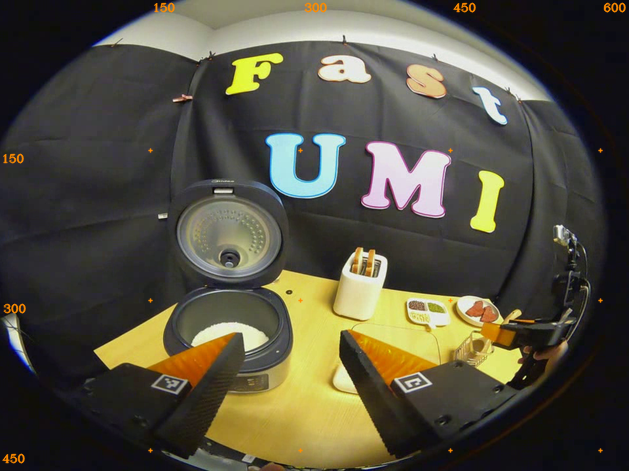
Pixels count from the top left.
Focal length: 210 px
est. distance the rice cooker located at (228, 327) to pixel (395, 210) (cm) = 72.2
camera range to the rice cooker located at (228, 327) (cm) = 39.4
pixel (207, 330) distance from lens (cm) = 36.7
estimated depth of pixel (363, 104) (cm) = 68.4
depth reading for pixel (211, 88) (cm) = 73.8
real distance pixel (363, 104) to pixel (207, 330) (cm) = 100.1
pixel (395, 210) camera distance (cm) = 77.7
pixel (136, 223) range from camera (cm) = 67.4
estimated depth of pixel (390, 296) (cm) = 71.7
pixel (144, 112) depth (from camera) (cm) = 53.6
